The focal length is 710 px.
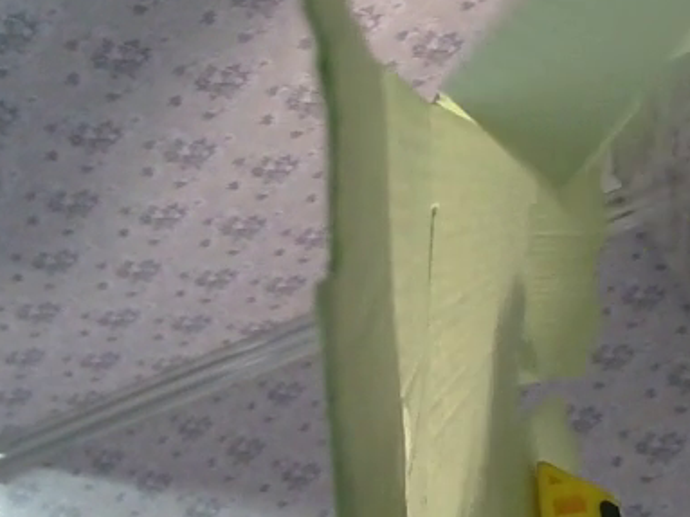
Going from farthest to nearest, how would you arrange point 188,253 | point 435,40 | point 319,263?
point 319,263 → point 188,253 → point 435,40

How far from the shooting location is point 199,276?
837mm

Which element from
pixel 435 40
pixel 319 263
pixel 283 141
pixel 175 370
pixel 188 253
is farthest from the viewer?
pixel 175 370

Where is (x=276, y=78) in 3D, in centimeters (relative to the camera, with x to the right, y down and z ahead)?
(-6.3, -16.6, 66.9)

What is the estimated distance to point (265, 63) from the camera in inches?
25.85

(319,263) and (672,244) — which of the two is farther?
(319,263)

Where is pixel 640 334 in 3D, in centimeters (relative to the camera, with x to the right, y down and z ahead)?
(33.9, 8.7, 78.4)

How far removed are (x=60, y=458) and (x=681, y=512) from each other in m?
0.787

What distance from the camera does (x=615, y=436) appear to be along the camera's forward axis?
724 mm

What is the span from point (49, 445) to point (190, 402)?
0.682 feet

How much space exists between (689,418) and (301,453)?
44.2cm

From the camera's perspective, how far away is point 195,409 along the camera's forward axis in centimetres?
93.8

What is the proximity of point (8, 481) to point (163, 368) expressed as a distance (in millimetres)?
276

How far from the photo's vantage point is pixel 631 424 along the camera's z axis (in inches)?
28.56

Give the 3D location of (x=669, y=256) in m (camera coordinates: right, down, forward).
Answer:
(0.353, -0.002, 0.747)

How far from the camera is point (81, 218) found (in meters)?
0.741

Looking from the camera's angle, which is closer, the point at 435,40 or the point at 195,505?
the point at 435,40

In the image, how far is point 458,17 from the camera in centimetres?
65.7

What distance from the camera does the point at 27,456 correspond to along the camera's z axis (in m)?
0.973

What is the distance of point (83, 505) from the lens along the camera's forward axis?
0.909m

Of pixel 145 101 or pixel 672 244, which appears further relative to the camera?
pixel 672 244

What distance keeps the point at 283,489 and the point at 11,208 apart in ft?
1.400

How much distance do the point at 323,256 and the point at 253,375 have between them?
0.203 meters
